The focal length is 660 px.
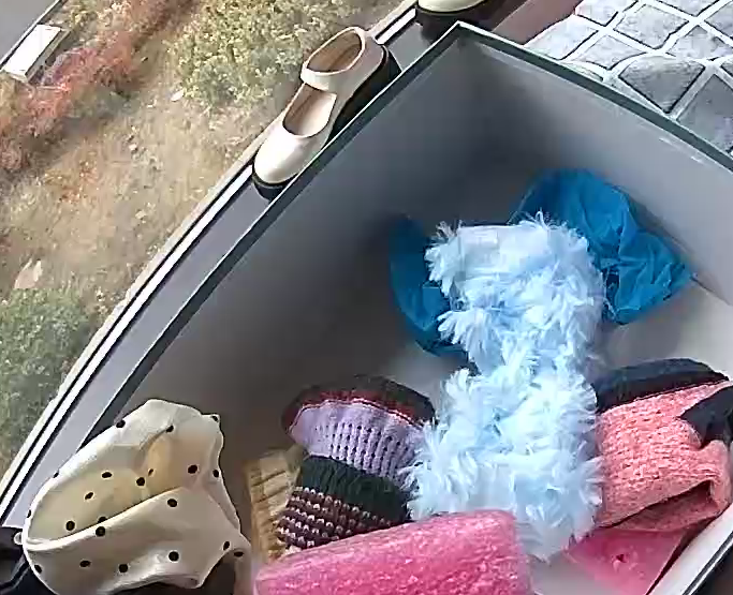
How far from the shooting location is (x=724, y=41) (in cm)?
33.0

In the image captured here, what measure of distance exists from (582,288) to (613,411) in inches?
1.97

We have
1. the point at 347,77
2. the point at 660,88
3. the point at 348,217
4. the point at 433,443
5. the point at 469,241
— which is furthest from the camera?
the point at 347,77

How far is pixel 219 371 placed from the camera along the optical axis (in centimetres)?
28.0

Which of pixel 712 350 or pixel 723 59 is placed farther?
pixel 723 59

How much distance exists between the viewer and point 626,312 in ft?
0.836

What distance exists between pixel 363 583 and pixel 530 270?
172 millimetres

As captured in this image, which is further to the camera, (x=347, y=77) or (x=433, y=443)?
(x=347, y=77)

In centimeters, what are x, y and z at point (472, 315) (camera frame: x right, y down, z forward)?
(4.0, 0.6, 24.9)

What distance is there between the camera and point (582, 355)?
0.237m

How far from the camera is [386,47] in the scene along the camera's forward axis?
2.932 ft

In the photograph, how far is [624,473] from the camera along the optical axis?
211mm

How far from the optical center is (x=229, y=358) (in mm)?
281

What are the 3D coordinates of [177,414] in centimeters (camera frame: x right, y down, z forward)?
(-4.8, 2.7, 16.0)

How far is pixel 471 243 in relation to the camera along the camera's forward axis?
26.0 cm

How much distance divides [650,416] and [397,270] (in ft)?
0.404

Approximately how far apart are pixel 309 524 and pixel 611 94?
19.6cm

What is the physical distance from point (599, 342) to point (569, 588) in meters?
0.104

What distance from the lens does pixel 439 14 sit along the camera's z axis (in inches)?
34.15

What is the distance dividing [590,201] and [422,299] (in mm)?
88

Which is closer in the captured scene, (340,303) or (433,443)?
(433,443)

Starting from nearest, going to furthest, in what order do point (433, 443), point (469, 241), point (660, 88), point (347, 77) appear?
point (433, 443)
point (469, 241)
point (660, 88)
point (347, 77)

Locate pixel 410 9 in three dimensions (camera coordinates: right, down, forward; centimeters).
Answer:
(5.3, -43.1, 91.1)
